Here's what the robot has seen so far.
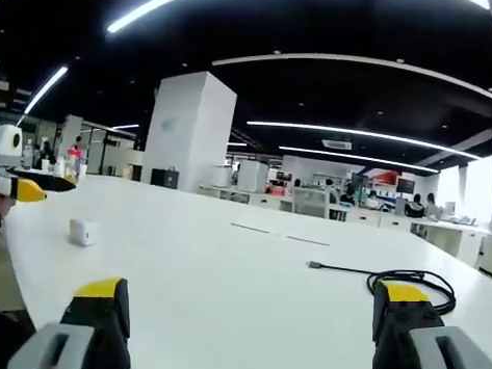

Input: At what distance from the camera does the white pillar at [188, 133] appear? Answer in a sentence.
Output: The camera sees the white pillar at [188, 133] at a depth of 3.23 m.
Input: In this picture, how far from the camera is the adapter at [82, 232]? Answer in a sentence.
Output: The adapter at [82, 232] appears at a camera distance of 0.26 m.
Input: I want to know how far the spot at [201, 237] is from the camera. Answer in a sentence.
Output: The camera sees the spot at [201, 237] at a depth of 0.47 m.
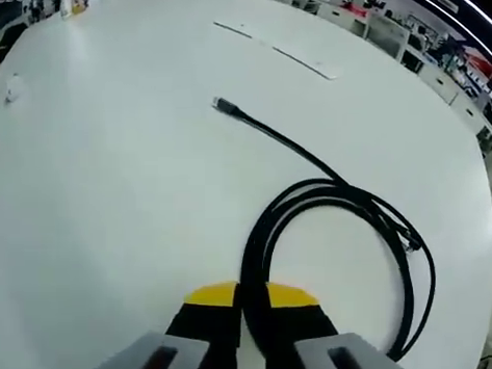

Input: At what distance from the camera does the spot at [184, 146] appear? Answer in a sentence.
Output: The spot at [184, 146] appears at a camera distance of 0.18 m.
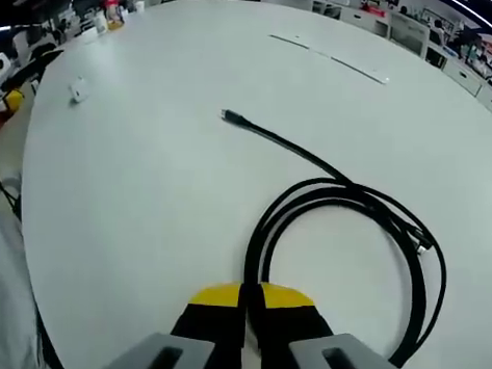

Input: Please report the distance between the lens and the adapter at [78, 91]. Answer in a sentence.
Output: The adapter at [78, 91] sits 0.27 m from the camera.
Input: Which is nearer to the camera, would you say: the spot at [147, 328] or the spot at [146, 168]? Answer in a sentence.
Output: Weighing the spot at [147, 328] against the spot at [146, 168] for camera distance, the nearer is the spot at [147, 328].
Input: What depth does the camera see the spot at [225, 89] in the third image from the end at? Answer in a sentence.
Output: By my estimate, the spot at [225, 89] in the third image from the end is 3.73 m from the camera.
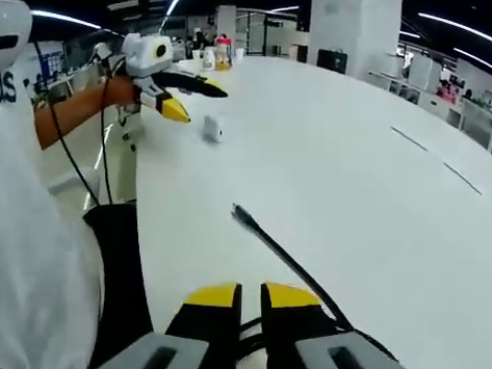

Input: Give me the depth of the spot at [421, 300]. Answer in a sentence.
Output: By my estimate, the spot at [421, 300] is 0.13 m from the camera.
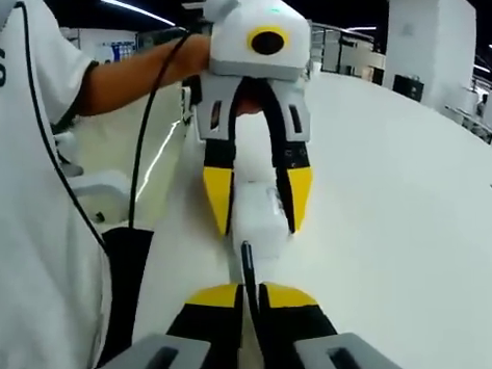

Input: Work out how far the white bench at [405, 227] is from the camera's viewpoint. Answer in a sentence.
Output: The distance between the lens and the white bench at [405, 227] is 0.17 m.
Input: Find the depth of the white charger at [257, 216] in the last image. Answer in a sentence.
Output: The white charger at [257, 216] in the last image appears at a camera distance of 0.14 m.
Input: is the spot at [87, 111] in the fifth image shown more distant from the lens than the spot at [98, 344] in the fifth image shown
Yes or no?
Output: yes
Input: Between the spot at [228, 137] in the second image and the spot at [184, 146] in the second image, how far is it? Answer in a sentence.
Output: Measured point to point, the spot at [184, 146] in the second image and the spot at [228, 137] in the second image are 0.04 m apart.
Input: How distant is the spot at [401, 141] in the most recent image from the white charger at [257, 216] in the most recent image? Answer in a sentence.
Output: In the real scene, the white charger at [257, 216] in the most recent image and the spot at [401, 141] in the most recent image are separated by 0.40 m, point to point.
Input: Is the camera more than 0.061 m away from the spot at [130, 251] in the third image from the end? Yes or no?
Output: yes
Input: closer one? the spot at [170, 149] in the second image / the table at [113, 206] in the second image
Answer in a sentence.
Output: Looking at the spot at [170, 149] in the second image and the table at [113, 206] in the second image, what sits nearer the lens is the table at [113, 206] in the second image.
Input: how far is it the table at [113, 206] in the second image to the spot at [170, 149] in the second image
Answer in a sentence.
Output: The real-world distance between the table at [113, 206] in the second image and the spot at [170, 149] in the second image is approximately 0.07 m.
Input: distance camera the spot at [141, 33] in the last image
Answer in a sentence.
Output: The spot at [141, 33] in the last image lies at roughly 4.62 m from the camera.
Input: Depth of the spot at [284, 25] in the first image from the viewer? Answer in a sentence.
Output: Measured from the camera, the spot at [284, 25] in the first image is 2.08 m away.
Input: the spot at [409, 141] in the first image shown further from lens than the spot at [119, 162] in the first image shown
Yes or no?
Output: no
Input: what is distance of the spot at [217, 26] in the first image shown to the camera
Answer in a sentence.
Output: From the lens, the spot at [217, 26] in the first image shown is about 2.25 m away.
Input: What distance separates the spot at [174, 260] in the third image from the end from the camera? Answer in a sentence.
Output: The distance between the lens and the spot at [174, 260] in the third image from the end is 0.14 m.
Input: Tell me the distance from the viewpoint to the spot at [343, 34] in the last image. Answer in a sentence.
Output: From the lens, the spot at [343, 34] in the last image is about 4.77 m away.
